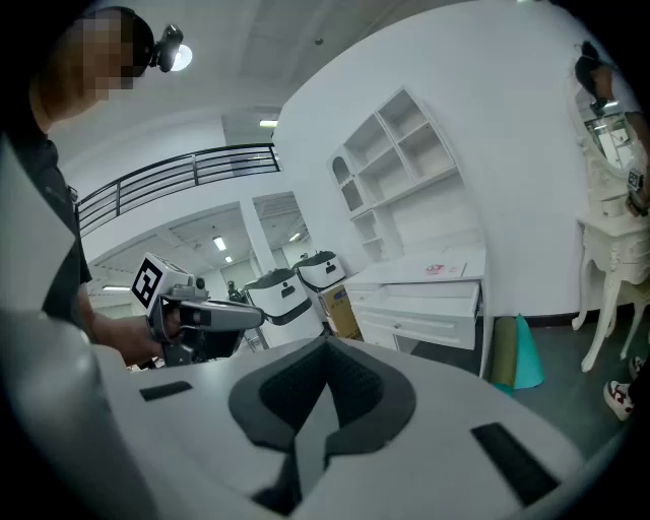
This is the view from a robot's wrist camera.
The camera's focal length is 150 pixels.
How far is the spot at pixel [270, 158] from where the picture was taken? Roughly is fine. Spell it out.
Two thousand seven hundred thirty-six millimetres.
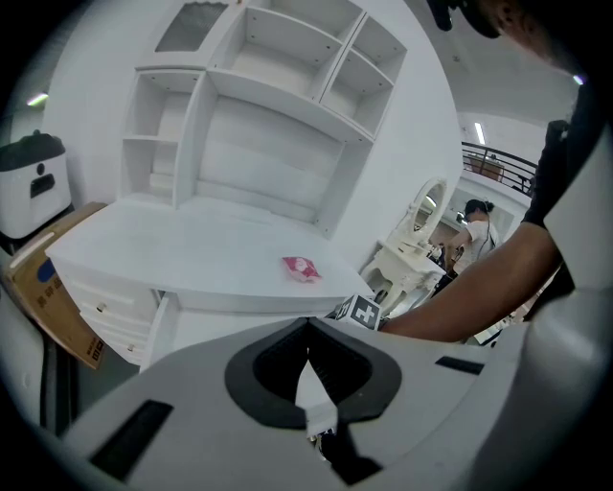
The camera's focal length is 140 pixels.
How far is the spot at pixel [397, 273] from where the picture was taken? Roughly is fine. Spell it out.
One thousand forty-nine millimetres.
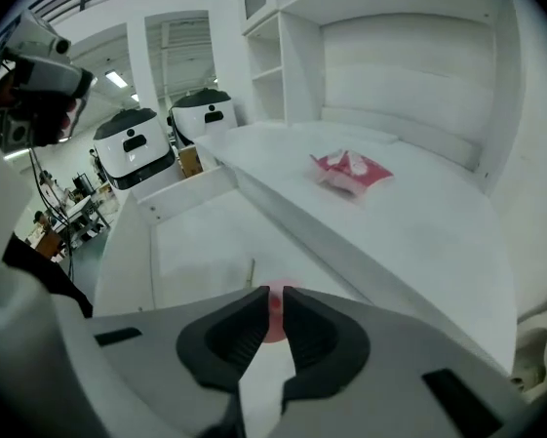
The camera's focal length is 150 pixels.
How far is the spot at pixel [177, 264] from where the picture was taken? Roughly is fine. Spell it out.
Two hundred fifty-seven millimetres.
